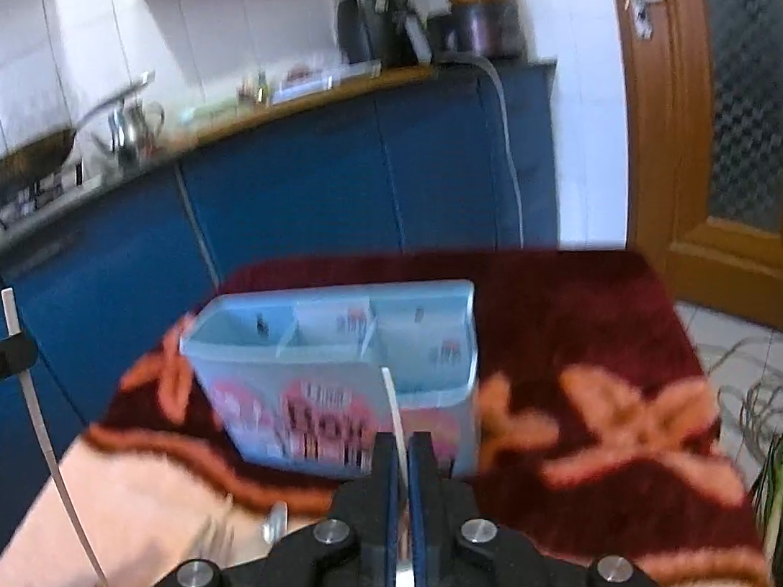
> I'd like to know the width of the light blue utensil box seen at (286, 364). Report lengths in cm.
13.1 centimeters
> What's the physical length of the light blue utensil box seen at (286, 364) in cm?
19.1 centimeters
